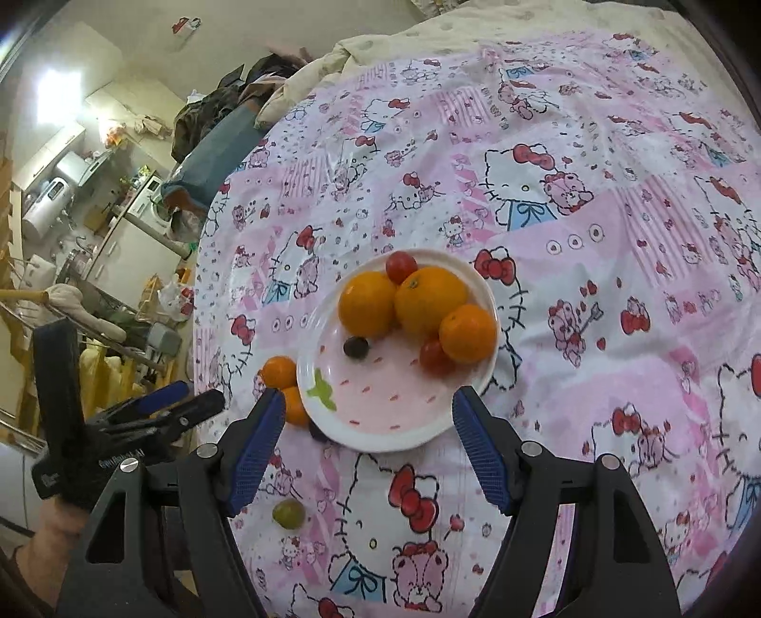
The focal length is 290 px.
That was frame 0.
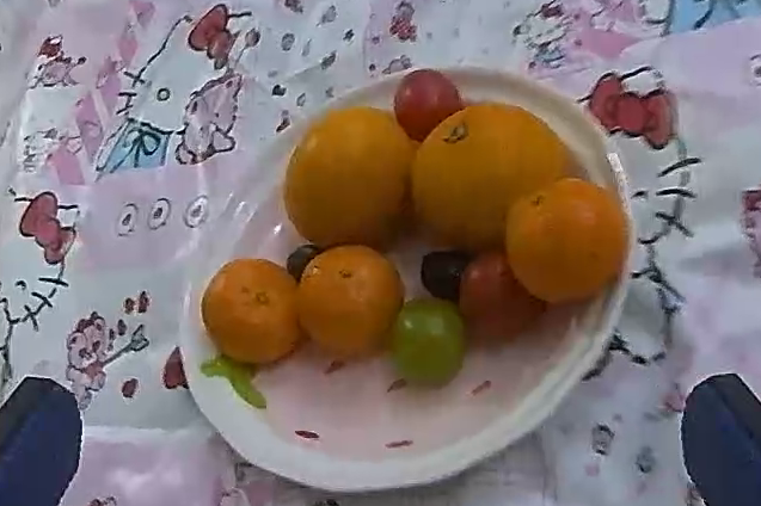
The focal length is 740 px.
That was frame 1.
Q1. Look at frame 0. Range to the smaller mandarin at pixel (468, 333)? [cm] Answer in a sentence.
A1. That's 19.4cm.

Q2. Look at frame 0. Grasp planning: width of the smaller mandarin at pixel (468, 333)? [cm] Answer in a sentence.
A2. I'd put it at 4.3cm.

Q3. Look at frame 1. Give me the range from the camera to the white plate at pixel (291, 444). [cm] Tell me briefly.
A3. Around 26.6cm.

